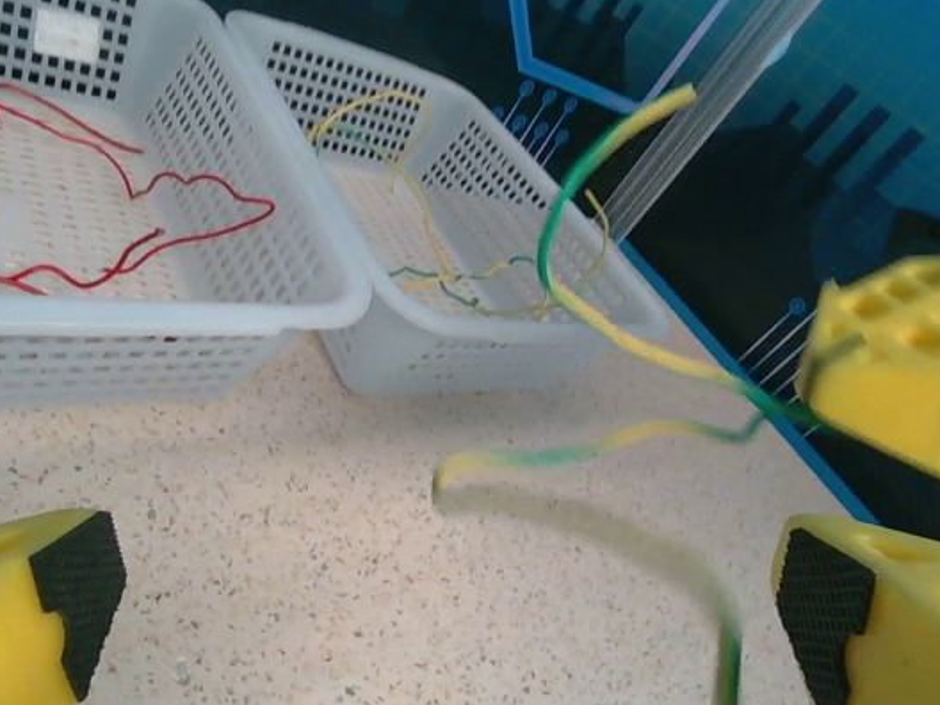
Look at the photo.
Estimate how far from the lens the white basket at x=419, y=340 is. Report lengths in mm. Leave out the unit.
375
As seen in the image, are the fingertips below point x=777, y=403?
yes
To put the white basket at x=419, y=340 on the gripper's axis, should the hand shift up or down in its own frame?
down
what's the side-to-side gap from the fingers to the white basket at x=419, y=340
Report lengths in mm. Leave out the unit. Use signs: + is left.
13
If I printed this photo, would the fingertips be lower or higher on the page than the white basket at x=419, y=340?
lower
